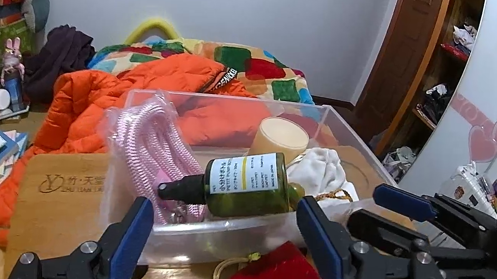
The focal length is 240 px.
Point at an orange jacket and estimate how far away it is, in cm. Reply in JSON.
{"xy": [82, 94], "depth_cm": 37.0}
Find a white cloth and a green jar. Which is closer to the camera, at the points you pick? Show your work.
White cloth: pixel (316, 169), depth ≈ 20.0 cm
Green jar: pixel (250, 185), depth ≈ 13.9 cm
Comparison: 13.9 < 20.0
Answer: green jar
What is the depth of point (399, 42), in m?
1.712
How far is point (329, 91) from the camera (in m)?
2.332
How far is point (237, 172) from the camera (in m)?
0.144
